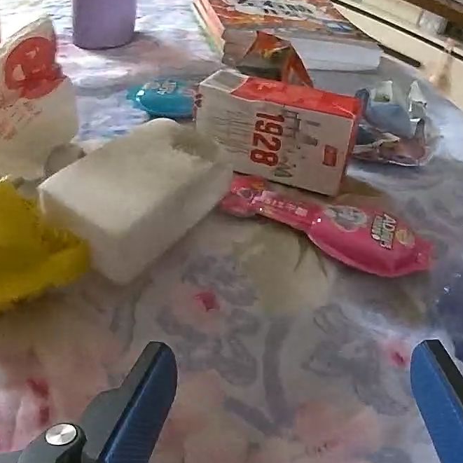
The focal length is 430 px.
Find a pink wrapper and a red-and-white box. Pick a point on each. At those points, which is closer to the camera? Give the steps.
Pink wrapper: pixel (370, 242), depth: about 18.7 cm
Red-and-white box: pixel (277, 131), depth: about 20.8 cm
Comparison: 18.7 < 20.8
Answer: pink wrapper
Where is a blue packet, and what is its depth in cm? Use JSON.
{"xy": [160, 97], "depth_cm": 25.9}
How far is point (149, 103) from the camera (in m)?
0.258
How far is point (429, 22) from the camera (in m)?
1.247
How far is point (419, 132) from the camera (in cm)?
25.6
